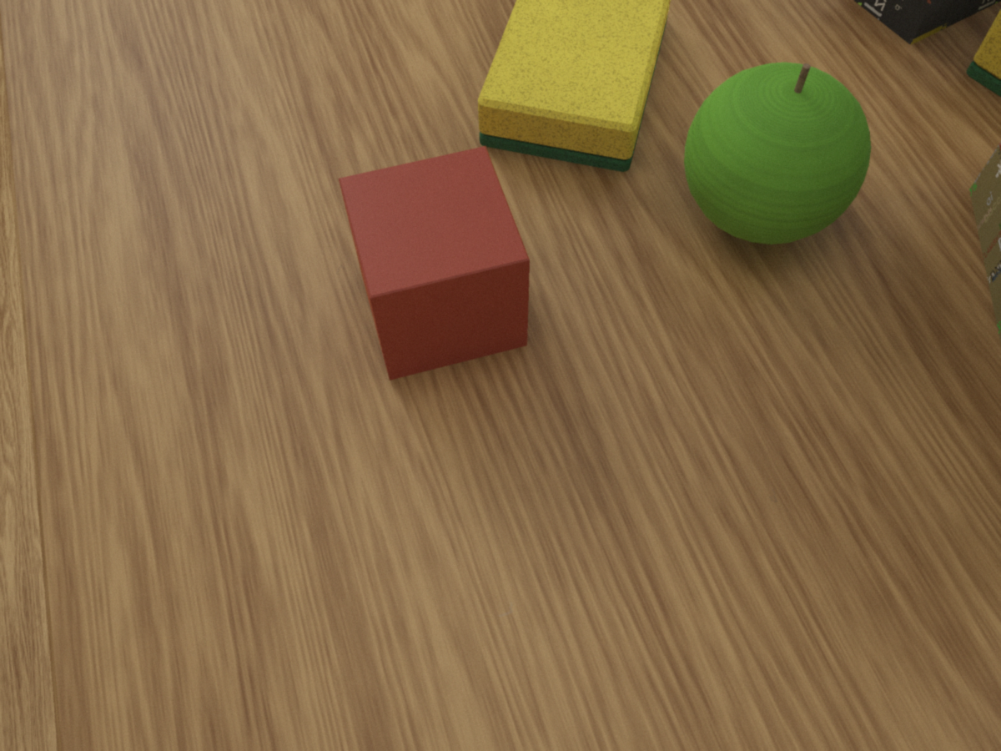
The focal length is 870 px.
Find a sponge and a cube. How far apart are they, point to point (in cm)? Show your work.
Sponge: at (573, 79), depth ≈ 34.4 cm
Cube: at (439, 260), depth ≈ 26.8 cm
Gap in the image plane ≈ 9.4 cm
Depth gap = 34.4 - 26.8 = 7.6 cm
Distance = √(gap in the image plane² + depth gap²) = √(9.4² + 7.6²) = 12.1 cm
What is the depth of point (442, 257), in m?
0.268
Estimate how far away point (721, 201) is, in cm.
30.4
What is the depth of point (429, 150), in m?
0.359
